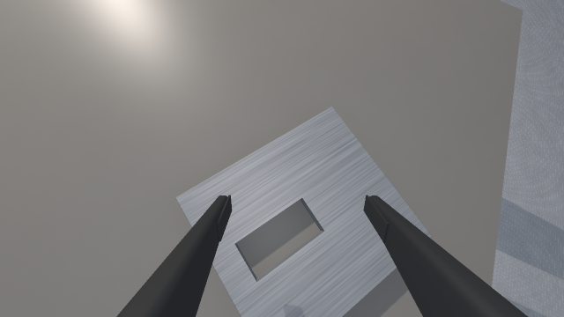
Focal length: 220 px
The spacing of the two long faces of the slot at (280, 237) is 0.03 m.
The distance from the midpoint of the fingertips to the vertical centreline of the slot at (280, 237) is 0.02 m.
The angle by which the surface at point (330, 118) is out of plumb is 90 deg.
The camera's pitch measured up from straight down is 17 deg.
